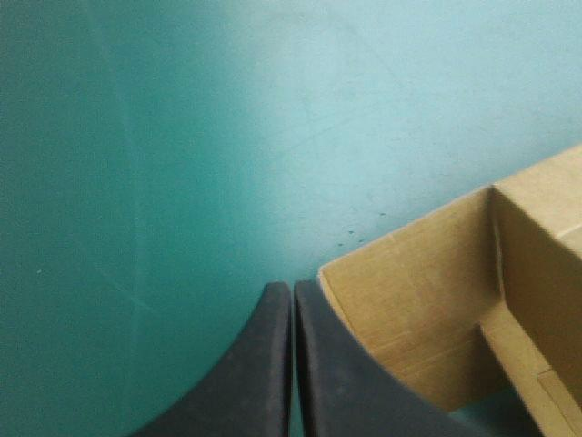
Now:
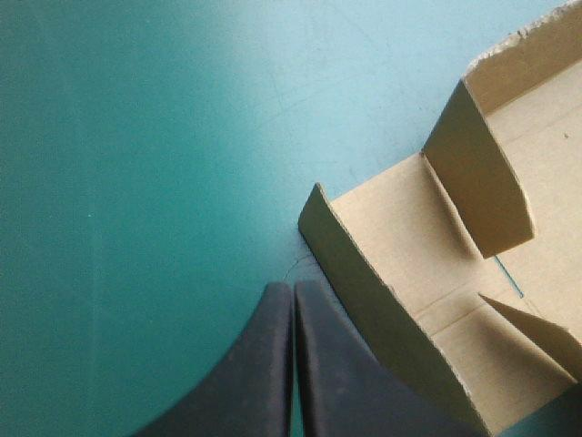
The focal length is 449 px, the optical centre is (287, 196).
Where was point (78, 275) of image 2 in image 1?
[124, 270]
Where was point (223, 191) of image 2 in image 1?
[255, 205]
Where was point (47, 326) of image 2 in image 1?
[95, 313]
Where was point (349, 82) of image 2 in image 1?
[374, 115]
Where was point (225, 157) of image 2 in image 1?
[259, 175]
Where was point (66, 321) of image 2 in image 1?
[112, 310]
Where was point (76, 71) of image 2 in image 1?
[128, 84]
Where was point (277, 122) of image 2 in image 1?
[307, 146]
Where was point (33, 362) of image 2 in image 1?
[81, 344]
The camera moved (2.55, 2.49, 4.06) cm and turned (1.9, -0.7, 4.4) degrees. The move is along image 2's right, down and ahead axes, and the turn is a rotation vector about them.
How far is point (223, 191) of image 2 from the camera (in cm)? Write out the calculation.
Same point in image 1: (255, 205)
Lens distortion: small
With the camera's turn undone = (255, 205) rotated by (-1.9, 0.7, -4.4) degrees = (262, 222)
Disparity in x = 262 − 223 = 39 px
Pixels from centre = 262 − 287 = -25 px
Depth = (focal length × move right − pixels from centre × move ahead) ÷ disparity = (449 × 2.55 − (-25) × 4.06) ÷ 39 = (1144.95 − (-101.5)) ÷ 39 = 1246.45 ÷ 39 = 32.0 cm
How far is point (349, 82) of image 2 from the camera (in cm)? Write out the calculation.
Same point in image 1: (374, 115)
Lens distortion: small
With the camera's turn undone = (374, 115) rotated by (-1.9, 0.7, -4.4) degrees = (373, 123)
Disparity in y = 123 − 82 = 41 px
Pixels from centre = 123 − 196 = -73 px
Depth = (focal length × move down − pixels from centre × move ahead) ÷ disparity = (449 × 2.49 − (-73) × 4.06) ÷ 41 = (1118.01 − (-296.38)) ÷ 41 = 1414.39 ÷ 41 = 34.5 cm
